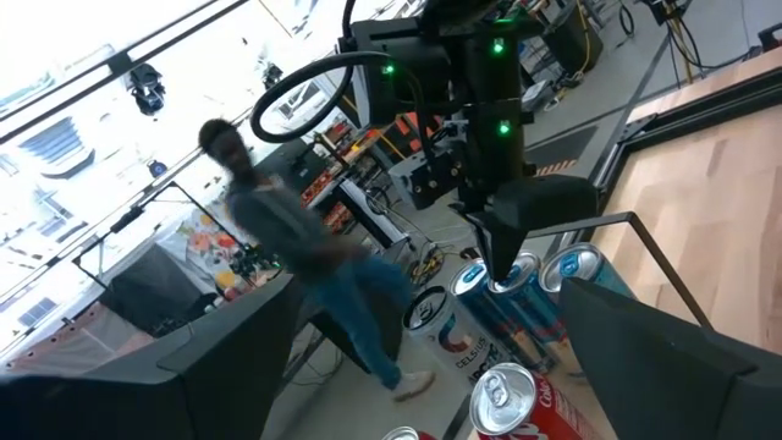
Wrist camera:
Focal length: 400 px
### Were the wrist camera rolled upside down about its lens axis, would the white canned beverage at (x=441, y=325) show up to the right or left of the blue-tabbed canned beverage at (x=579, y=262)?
right

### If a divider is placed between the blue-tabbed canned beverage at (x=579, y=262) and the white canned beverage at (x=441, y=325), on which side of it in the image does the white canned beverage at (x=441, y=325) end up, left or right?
left

